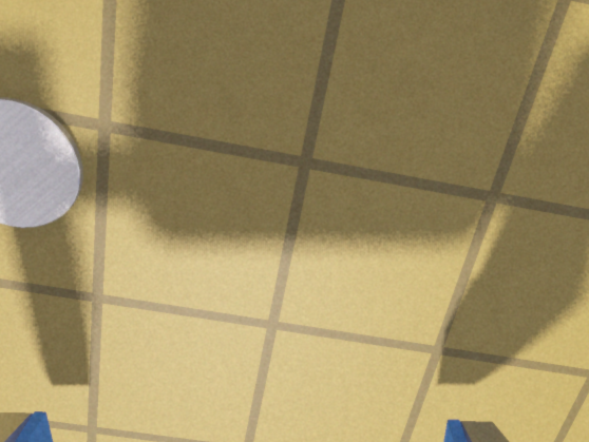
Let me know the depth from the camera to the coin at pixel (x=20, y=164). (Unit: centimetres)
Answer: 9.5 cm.
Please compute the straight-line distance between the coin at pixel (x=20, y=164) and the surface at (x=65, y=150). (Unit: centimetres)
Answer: 0.9 cm.
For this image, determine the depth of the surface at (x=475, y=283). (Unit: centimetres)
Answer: 10.7 cm.
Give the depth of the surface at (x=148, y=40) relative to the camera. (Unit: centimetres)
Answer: 8.9 cm.
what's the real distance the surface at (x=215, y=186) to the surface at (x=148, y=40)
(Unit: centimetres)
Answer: 2.7 cm.
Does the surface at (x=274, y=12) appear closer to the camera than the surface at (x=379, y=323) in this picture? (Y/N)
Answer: Y.
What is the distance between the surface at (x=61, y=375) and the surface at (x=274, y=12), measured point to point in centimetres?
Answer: 8.7 cm.
